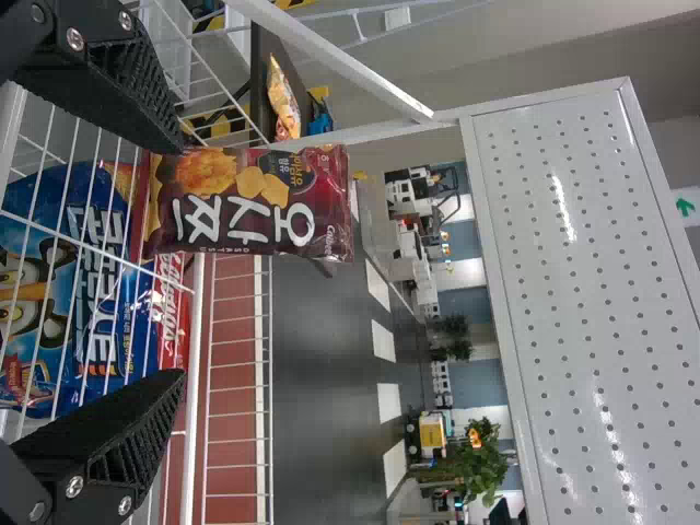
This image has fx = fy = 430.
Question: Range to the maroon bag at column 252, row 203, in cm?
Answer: 47.3 cm.

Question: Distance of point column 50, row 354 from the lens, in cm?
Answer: 42.2 cm.

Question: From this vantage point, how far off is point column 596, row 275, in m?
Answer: 0.426 m.

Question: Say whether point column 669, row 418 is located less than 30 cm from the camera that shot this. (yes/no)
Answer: No.

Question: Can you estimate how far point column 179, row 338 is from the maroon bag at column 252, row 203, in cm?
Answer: 18.4 cm.

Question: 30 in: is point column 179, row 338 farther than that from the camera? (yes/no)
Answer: No.

